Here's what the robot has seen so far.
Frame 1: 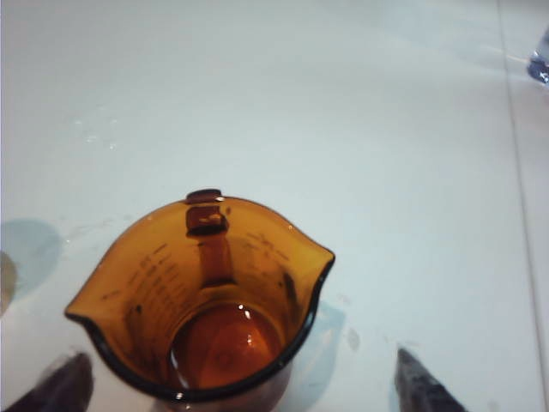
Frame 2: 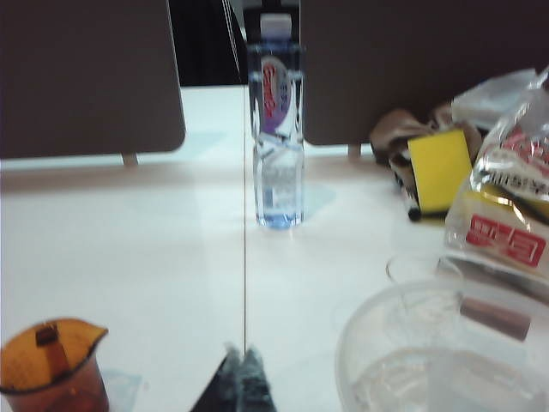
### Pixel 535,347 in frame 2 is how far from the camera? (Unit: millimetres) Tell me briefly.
It's 269 mm away.

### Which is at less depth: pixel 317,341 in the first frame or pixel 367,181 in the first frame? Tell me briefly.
Pixel 317,341 in the first frame is nearer.

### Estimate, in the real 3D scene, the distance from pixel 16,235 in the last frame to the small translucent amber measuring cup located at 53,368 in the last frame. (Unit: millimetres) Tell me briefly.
Straight line: 288 mm.

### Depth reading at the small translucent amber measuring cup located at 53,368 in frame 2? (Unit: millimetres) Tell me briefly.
I'd estimate 264 mm.

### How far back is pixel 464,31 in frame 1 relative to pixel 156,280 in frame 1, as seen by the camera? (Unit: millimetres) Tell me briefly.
That's about 203 mm.

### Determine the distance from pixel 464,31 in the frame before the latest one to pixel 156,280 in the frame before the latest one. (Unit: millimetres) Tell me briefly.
Around 325 mm, point to point.

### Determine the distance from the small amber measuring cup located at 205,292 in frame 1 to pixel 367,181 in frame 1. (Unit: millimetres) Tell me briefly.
I get 108 mm.

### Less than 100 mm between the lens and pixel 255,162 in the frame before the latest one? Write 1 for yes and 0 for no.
0

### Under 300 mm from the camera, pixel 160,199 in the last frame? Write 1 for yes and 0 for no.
0

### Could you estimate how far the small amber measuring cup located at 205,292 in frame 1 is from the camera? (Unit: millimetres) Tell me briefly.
I'd estimate 151 mm.

